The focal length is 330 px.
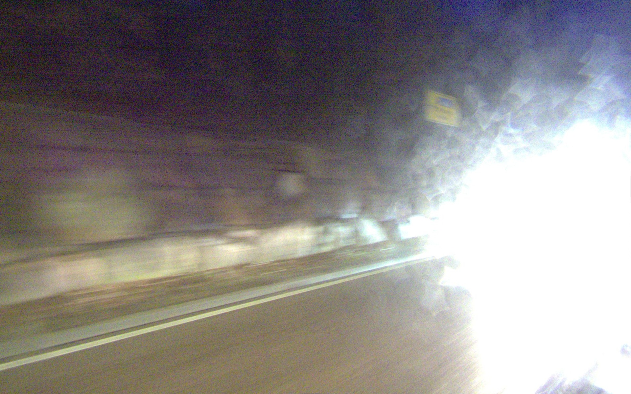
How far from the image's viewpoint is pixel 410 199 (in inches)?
369

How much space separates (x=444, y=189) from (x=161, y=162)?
343 inches

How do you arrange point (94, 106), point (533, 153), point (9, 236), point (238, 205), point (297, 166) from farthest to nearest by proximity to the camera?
point (533, 153) > point (94, 106) > point (297, 166) > point (238, 205) > point (9, 236)

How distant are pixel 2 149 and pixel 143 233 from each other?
74.5 inches

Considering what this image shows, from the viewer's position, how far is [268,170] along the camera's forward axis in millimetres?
6452

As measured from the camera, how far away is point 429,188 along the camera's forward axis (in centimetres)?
1008

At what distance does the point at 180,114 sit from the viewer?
9.15 metres

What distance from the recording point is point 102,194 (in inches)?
180

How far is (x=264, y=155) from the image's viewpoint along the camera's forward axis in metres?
6.39

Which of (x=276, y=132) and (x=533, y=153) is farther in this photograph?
(x=533, y=153)

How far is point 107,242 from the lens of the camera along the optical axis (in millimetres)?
4603

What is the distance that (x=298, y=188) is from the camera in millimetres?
6889

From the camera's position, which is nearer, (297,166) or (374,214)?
(297,166)

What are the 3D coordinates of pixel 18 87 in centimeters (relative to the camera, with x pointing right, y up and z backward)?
(-627, 218, -699)

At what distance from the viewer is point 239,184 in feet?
19.8

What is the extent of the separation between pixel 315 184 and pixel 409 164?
399 centimetres

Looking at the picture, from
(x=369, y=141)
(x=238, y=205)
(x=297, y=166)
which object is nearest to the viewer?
(x=238, y=205)

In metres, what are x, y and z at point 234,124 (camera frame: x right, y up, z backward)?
(-2.34, 2.01, -9.98)

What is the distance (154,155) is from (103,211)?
1.08 meters

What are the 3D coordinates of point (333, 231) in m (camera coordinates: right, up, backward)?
(0.48, -0.81, -7.21)

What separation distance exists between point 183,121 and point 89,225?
5.17 m

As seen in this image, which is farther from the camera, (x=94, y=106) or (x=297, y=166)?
(x=94, y=106)

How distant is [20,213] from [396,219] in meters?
7.63
